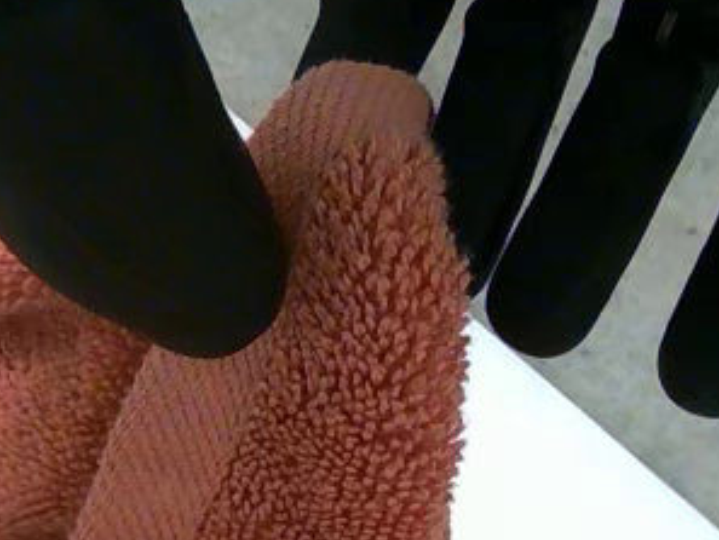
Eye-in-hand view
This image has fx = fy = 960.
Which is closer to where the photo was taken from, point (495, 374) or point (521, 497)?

It's point (521, 497).

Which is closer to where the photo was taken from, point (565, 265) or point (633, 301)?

It's point (565, 265).

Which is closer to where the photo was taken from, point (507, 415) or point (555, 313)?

It's point (555, 313).

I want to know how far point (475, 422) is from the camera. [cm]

Its depth is about 53.2 centimetres.

